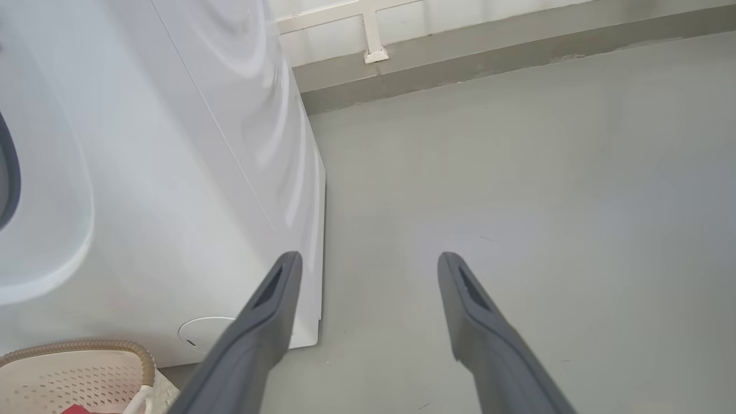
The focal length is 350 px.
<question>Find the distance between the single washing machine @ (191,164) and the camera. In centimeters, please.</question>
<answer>23.9 centimetres</answer>
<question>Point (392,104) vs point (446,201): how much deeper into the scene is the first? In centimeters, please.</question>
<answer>32.7 centimetres</answer>
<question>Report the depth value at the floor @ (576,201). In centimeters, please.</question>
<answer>53.6 centimetres</answer>
